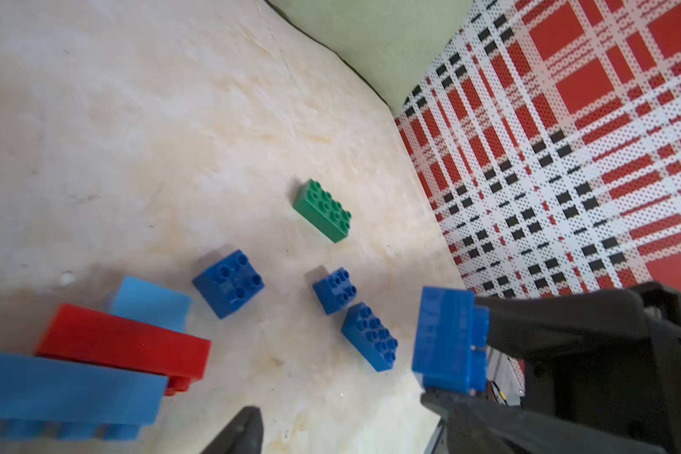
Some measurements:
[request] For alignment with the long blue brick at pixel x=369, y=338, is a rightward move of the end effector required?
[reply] Yes.
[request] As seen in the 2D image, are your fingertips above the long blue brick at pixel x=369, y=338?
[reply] No.
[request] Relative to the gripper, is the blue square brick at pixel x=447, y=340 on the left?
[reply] No.
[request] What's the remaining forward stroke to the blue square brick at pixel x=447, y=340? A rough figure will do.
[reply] Approx. 2 cm.
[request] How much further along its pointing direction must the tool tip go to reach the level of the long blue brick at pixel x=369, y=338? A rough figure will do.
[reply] Approx. 16 cm.
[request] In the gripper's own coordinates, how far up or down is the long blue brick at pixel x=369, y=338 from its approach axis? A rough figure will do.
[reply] Down: 11 cm.
